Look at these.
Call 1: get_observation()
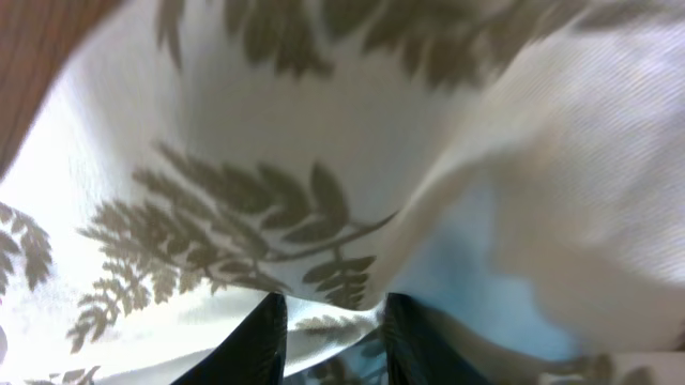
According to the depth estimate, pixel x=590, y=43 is six centimetres from the camera.
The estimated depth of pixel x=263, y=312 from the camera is eight centimetres.
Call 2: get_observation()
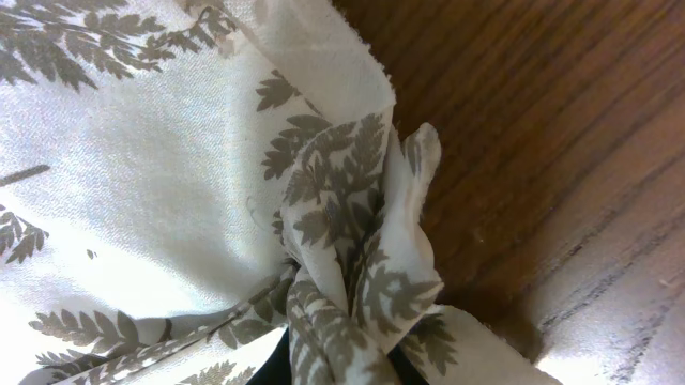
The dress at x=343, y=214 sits nine centimetres from the camera.
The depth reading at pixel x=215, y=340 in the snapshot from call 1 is ten centimetres.
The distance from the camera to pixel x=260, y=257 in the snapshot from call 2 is ten centimetres.
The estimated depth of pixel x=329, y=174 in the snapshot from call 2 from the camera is eight centimetres.
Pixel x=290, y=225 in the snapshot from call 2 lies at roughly eight centimetres from the camera.
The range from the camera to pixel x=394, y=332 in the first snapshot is eight centimetres.
